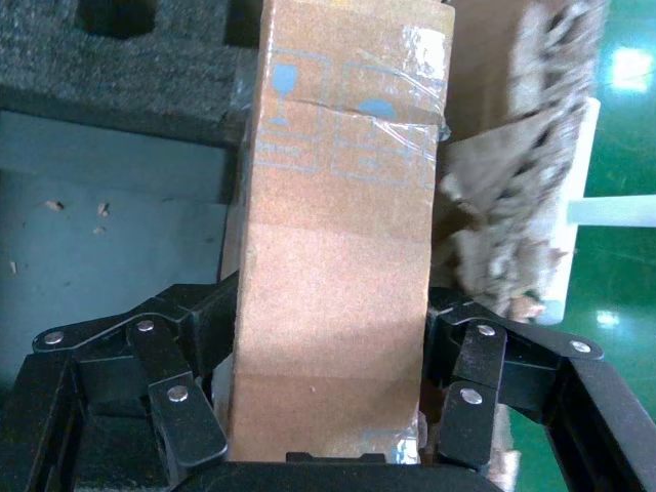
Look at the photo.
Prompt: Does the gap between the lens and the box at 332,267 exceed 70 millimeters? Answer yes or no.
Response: yes

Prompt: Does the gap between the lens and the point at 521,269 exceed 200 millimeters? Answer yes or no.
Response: no

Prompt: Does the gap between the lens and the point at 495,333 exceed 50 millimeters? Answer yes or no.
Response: yes

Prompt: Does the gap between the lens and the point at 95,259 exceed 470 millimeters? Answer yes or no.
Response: no

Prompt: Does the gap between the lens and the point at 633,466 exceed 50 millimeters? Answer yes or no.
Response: yes

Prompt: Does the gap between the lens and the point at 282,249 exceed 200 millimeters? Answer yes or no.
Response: no

